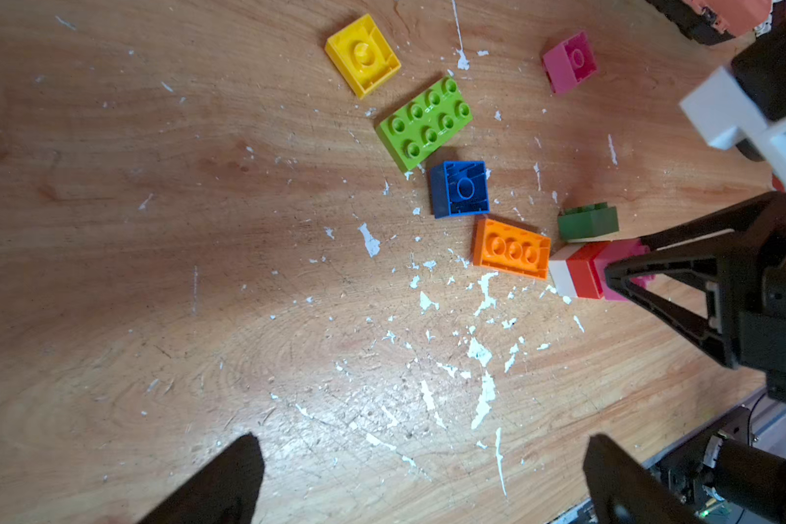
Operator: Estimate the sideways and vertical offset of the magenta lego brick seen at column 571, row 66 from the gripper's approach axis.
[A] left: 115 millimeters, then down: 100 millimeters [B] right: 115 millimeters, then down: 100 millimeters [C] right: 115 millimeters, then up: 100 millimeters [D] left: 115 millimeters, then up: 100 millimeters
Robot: [C]
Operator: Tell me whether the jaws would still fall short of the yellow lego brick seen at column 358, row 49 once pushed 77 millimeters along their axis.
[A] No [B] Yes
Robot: [B]
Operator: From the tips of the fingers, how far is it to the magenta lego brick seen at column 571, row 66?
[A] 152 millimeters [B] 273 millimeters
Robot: [B]
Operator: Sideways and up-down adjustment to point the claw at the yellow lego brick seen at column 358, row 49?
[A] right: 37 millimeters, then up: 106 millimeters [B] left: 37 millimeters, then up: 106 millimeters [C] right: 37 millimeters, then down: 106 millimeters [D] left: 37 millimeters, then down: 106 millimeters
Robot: [B]
